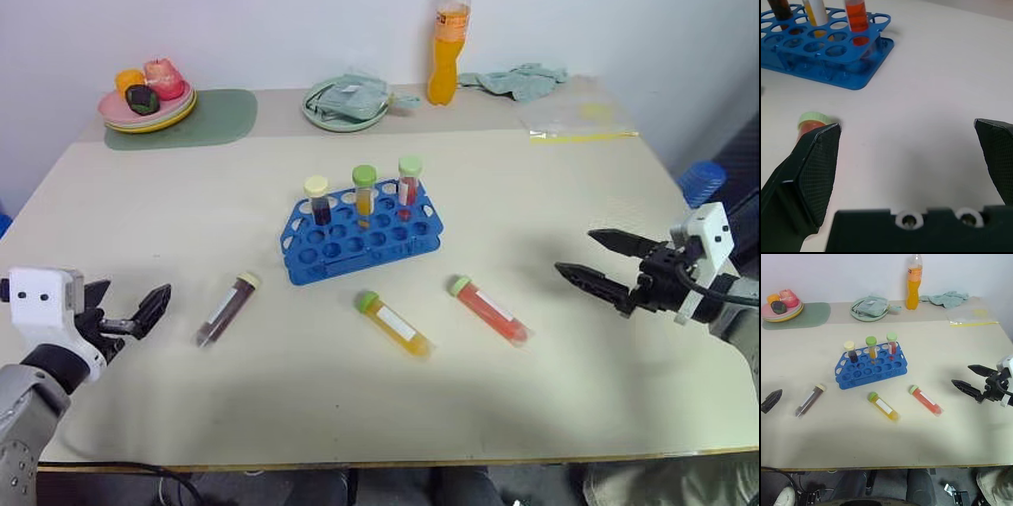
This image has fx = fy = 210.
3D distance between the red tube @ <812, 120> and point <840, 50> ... 111 millimeters.
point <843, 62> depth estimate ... 248 millimeters.
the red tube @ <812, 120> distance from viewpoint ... 212 millimeters.
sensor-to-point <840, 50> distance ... 271 millimeters.
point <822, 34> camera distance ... 304 millimeters.
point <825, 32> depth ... 303 millimeters.
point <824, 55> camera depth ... 258 millimeters.
